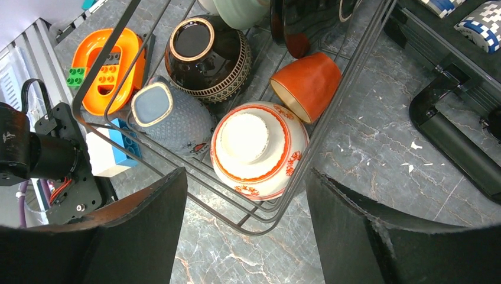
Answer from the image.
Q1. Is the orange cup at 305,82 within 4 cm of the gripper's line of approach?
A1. No.

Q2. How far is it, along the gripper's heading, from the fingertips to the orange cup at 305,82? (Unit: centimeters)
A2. 11.9 cm.

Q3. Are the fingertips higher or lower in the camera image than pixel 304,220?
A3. Higher.

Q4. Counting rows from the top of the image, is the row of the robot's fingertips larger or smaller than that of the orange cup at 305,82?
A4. Larger.

